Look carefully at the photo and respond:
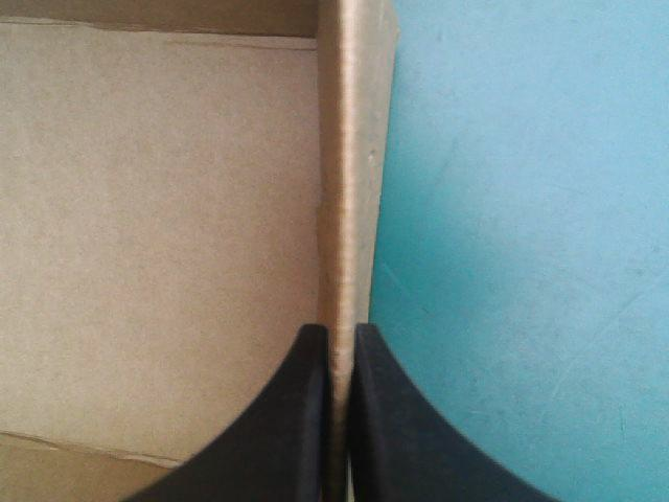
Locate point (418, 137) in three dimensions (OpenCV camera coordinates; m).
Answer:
(0.032, -0.034, 0.194)

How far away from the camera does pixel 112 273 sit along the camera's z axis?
8.56 inches

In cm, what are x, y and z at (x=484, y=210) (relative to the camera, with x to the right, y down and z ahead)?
(5.7, -0.6, 19.4)

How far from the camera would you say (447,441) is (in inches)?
2.91

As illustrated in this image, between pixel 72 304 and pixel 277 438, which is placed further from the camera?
pixel 72 304

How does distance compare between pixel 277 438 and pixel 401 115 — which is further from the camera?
pixel 401 115

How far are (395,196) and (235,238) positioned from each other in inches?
2.58

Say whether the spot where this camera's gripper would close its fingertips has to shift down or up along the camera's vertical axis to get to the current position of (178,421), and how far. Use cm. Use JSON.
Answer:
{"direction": "down", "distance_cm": 5.1}

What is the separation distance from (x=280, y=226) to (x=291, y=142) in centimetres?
3.3

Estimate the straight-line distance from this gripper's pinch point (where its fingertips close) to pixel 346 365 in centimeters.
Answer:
2.1

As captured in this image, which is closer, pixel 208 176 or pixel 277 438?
pixel 277 438

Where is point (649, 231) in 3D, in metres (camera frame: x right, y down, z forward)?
(0.114, 0.002, 0.188)

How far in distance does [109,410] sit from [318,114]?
0.515 ft

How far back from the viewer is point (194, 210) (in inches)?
8.15

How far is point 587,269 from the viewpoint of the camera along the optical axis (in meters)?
0.19

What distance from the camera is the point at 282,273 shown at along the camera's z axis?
205mm

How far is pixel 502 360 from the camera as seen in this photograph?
0.20m

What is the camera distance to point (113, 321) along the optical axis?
0.22m

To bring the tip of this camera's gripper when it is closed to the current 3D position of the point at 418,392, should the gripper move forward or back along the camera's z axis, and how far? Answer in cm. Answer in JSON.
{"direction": "back", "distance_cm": 3.3}

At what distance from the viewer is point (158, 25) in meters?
0.19

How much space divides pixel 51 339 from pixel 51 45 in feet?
0.40

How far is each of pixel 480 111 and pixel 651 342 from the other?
0.11 meters

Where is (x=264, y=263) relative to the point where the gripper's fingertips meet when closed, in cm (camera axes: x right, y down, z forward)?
(-2.9, -1.8, 8.3)

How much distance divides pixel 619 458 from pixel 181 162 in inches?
8.00

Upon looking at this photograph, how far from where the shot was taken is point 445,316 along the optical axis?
0.20 metres
